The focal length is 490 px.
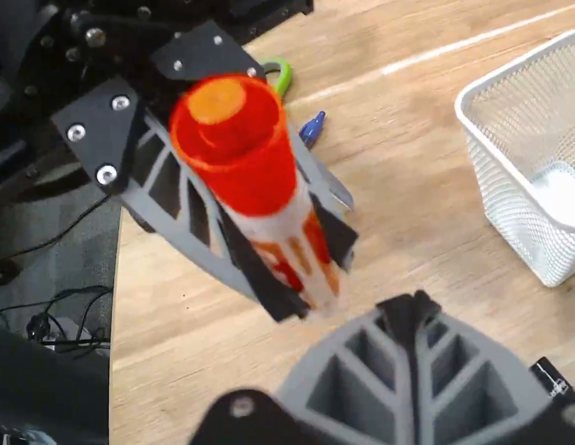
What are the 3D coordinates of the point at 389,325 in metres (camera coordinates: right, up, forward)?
(0.020, -0.022, 0.100)

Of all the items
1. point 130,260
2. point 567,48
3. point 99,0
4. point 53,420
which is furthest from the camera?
point 53,420

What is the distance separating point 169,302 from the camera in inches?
14.05

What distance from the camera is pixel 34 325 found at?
3.864ft

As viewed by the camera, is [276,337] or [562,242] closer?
[562,242]

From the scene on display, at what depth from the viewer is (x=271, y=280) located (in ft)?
0.46

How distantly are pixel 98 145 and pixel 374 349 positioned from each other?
9.9 cm

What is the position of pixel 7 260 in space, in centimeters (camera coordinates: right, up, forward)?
(-81.6, -11.4, 149.1)

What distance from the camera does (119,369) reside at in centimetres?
34.4

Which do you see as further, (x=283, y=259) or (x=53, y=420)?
(x=53, y=420)

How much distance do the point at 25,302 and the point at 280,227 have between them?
59.62 inches

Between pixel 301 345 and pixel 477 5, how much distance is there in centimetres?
34.0

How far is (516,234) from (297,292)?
17.6 cm

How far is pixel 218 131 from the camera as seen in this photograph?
0.07 m

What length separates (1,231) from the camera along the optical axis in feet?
5.22

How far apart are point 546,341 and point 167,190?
8.86 inches

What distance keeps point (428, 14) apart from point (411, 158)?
0.17 metres

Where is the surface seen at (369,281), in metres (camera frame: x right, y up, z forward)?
(0.050, -0.039, 0.314)

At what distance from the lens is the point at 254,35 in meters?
0.19

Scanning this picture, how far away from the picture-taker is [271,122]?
0.08m

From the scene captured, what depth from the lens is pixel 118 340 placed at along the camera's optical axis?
1.167 ft

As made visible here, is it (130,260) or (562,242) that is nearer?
(562,242)

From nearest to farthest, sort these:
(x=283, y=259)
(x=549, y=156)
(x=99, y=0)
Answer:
(x=283, y=259), (x=99, y=0), (x=549, y=156)
